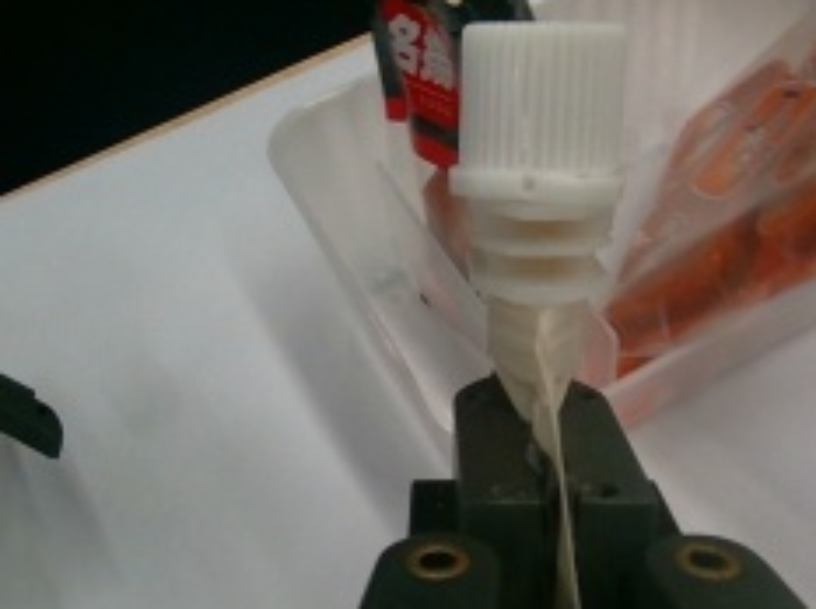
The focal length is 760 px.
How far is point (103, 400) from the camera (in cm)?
33.2
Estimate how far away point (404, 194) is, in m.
0.322
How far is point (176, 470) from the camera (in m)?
0.308
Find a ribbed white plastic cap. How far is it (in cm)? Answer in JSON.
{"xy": [544, 68], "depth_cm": 8.6}
